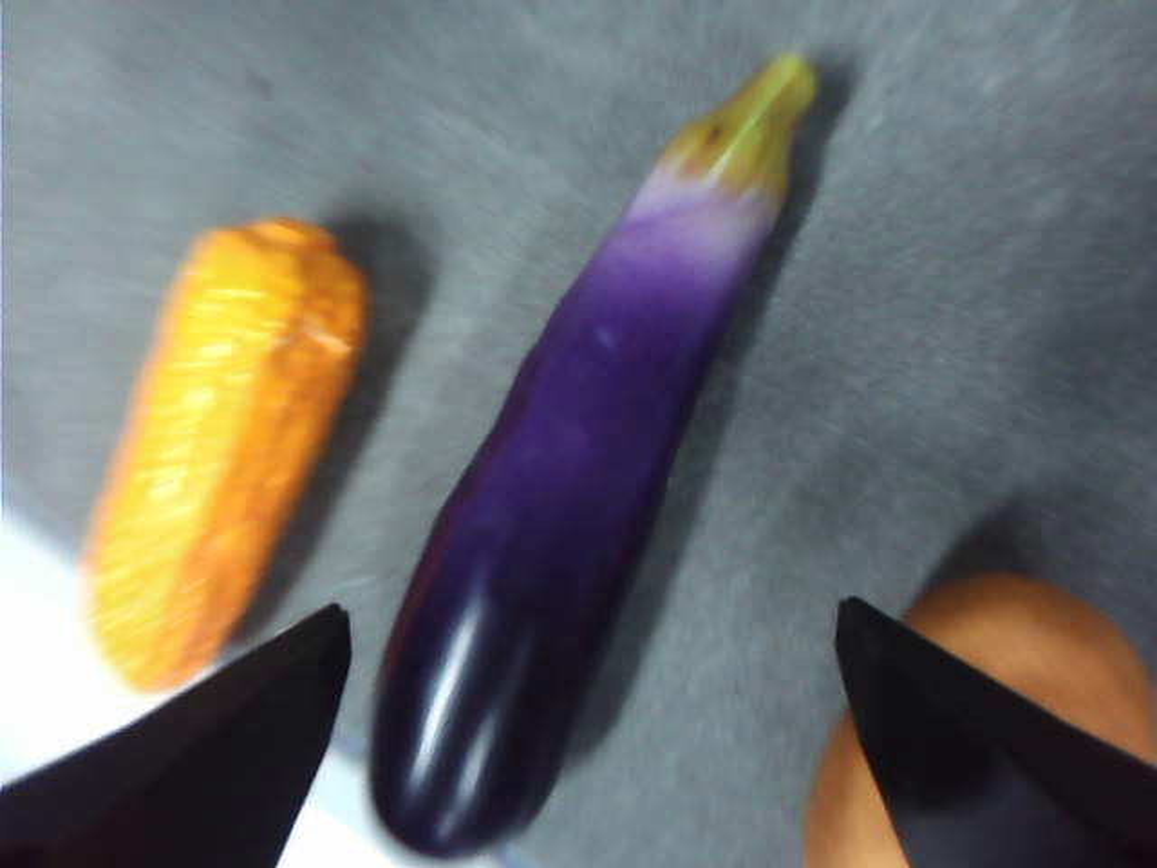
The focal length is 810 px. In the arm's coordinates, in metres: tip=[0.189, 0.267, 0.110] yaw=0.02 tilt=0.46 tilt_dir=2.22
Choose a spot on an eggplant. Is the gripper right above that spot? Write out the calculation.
Eggplant: pixel (539, 532)
Going straight down, the gripper lands at: (693, 545)
Offset right in the picture ≈ -0.026 m
Offset up in the picture ≈ 0.008 m
Picture right, in the arm's axes = (cos(yaw), sin(yaw)) = (cos(0.02), sin(0.02)) = (1.000, 0.020)
Picture up, in the arm's axes = (-sin(yaw), cos(yaw)) = (-0.020, 1.000)
Move = offset right × picture right + offset up × picture up = -0.026 × (1.000, 0.020) + 0.008 × (-0.020, 1.000) = (-0.026, 0.007) m
Target = tip + move = (0.189, 0.267) + (-0.026, 0.007) = (0.163, 0.274) m
Distance to move = √((-0.026)² + 0.007²) = 0.027 m
Lined up (within 0.02 m)? 0.027 ≥ 0.02, so no
